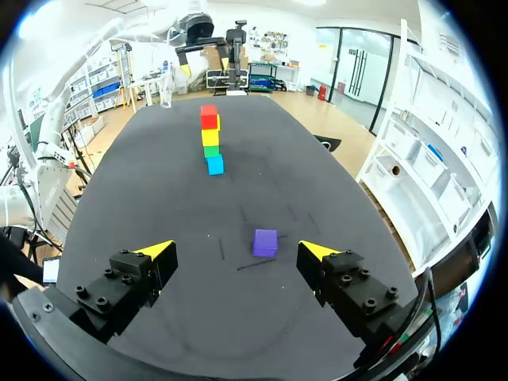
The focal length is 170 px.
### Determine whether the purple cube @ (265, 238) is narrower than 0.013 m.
No

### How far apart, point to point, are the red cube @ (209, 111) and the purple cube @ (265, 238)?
0.245 m

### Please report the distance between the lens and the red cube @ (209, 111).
0.293 m

